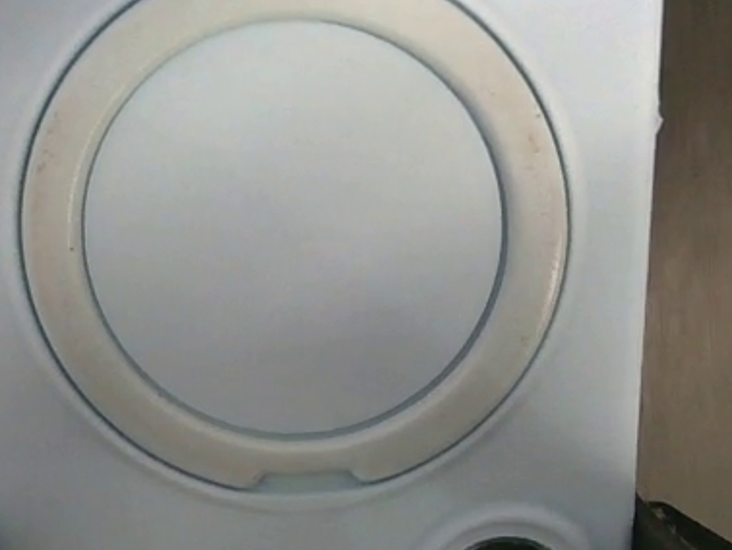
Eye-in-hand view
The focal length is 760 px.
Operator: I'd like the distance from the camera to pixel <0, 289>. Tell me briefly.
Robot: Around 84 mm.
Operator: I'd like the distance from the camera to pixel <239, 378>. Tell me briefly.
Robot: 88 mm.
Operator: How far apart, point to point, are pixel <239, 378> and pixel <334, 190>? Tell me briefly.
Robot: I'd say 24 mm.
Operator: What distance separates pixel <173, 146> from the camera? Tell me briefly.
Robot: Depth: 82 mm.
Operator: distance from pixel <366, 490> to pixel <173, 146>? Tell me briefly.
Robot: It's about 46 mm.
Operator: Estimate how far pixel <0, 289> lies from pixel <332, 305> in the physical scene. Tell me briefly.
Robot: roughly 38 mm
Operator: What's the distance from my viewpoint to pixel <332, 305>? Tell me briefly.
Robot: Close to 87 mm.
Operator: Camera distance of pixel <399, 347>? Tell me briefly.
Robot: Pixel <399, 347> sits about 88 mm away.
